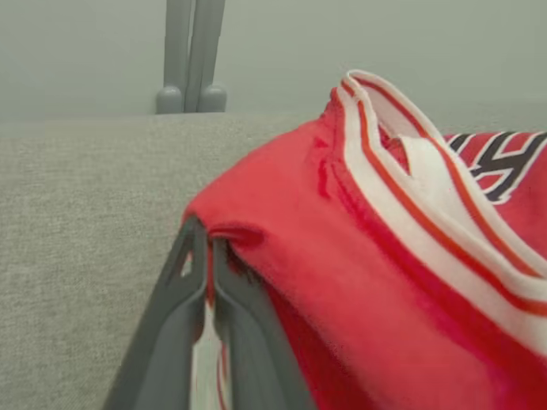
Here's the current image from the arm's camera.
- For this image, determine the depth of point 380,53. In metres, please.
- Maybe 0.646 metres.
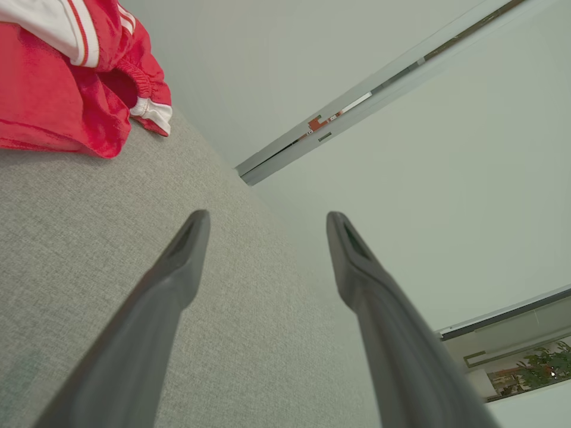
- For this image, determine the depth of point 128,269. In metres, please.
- Maybe 0.202 metres.
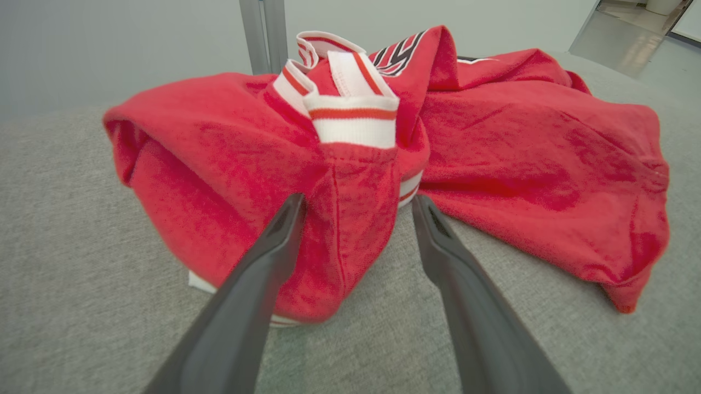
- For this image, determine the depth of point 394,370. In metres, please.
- Maybe 0.098 metres.
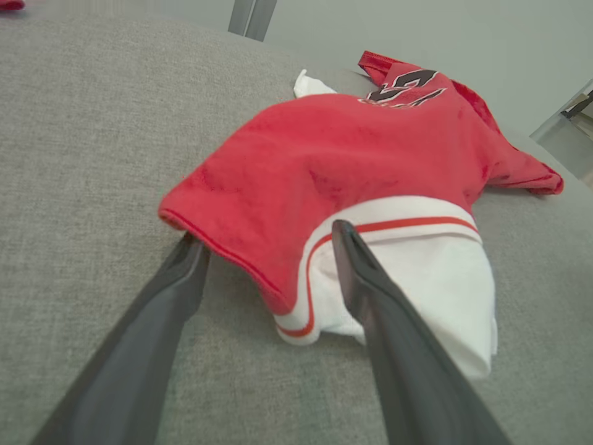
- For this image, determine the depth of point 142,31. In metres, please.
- Maybe 0.219 metres.
